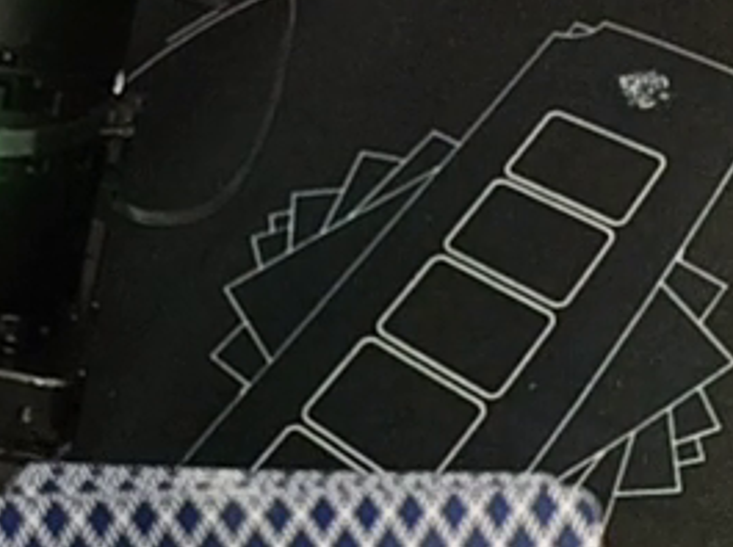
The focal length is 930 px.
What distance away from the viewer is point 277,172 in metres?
0.331

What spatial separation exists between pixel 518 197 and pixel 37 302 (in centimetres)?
16.1

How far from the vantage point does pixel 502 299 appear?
0.281 m

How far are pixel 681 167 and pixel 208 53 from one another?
0.649 ft

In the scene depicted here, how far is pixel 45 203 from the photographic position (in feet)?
0.637

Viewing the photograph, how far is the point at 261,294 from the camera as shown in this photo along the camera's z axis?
0.301 meters

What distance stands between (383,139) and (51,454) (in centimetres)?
17.8

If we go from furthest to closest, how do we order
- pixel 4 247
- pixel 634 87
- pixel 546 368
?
pixel 634 87
pixel 546 368
pixel 4 247

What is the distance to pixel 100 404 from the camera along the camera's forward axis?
290mm

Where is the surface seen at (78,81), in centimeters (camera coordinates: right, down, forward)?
(-6.0, -4.1, 18.8)

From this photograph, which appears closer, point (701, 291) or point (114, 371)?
point (701, 291)

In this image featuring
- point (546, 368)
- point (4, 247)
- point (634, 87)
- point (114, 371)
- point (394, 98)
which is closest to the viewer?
point (4, 247)

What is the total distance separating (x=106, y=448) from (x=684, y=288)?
0.184m

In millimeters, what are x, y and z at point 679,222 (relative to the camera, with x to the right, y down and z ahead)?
(99, -16, 283)

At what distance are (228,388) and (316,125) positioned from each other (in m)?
0.109

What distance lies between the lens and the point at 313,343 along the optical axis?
0.286 meters

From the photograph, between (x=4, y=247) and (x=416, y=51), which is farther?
(x=416, y=51)

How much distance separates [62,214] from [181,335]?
10.5 centimetres

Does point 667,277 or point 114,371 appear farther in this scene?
point 114,371

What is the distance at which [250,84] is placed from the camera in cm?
36.1

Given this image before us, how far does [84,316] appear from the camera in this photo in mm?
219

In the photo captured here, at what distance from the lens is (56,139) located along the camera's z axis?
0.189 m

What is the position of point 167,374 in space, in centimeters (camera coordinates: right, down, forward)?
(-6.3, 3.2, 29.1)
